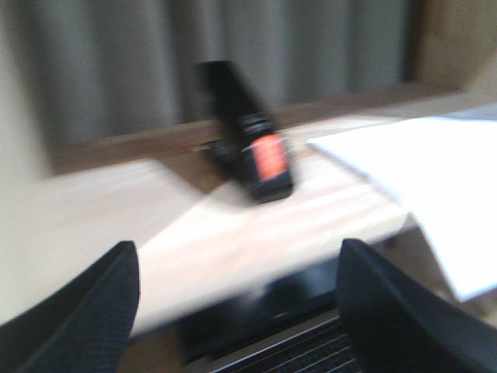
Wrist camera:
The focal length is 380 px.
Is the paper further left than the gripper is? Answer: No
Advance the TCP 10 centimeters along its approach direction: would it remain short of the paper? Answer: Yes
